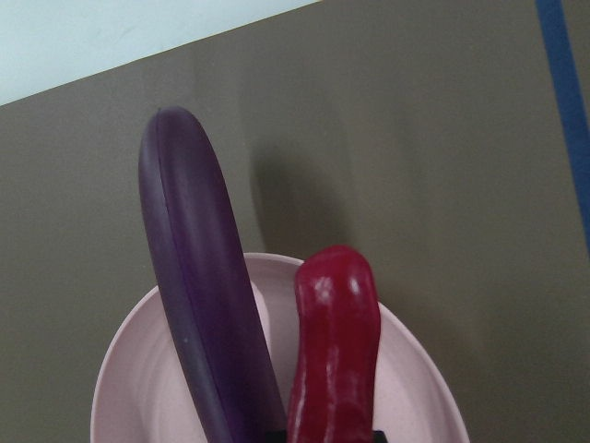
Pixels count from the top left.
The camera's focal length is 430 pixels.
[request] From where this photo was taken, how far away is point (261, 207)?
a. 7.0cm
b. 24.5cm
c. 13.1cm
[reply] b.
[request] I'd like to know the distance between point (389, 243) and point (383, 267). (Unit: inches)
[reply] 0.5in
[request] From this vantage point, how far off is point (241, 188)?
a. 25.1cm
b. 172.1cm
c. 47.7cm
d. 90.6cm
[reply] a.
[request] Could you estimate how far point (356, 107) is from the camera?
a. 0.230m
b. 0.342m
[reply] a.
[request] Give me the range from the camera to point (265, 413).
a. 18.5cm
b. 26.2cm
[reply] a.
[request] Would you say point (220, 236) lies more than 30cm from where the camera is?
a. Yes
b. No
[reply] b.
